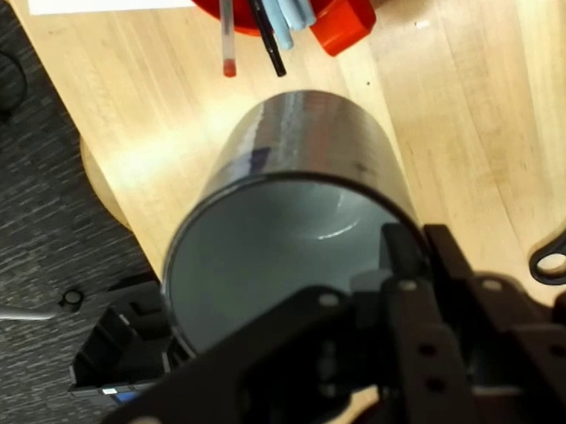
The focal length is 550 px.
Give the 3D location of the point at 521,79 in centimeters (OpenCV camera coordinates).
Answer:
(17.5, -9.8, 38.7)

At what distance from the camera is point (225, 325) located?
179 millimetres

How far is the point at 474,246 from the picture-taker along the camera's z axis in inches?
18.43

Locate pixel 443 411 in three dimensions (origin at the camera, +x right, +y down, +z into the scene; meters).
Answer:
(0.024, 0.029, 0.079)

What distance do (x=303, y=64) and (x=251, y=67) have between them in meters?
0.044

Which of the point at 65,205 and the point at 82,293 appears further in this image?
the point at 82,293

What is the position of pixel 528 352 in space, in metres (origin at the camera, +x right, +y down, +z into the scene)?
(0.043, 0.025, 0.093)

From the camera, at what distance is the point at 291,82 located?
442 millimetres

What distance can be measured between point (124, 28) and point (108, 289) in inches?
64.59

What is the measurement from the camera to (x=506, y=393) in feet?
0.305

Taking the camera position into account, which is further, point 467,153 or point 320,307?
point 467,153

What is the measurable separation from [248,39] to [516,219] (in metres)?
0.265

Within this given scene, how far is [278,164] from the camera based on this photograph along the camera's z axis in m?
0.147

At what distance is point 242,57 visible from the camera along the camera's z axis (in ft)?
1.459

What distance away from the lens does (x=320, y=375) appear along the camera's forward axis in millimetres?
120

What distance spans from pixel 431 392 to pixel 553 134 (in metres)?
0.375

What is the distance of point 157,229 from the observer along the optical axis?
0.568 meters

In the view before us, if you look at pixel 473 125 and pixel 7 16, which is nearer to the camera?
pixel 473 125

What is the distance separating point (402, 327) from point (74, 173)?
1787 mm

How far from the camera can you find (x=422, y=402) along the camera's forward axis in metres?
0.081

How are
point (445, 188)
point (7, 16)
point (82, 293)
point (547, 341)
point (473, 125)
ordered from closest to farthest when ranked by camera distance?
point (547, 341)
point (473, 125)
point (445, 188)
point (7, 16)
point (82, 293)

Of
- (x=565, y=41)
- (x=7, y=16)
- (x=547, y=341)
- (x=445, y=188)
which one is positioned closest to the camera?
(x=547, y=341)

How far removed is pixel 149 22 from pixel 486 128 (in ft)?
0.937
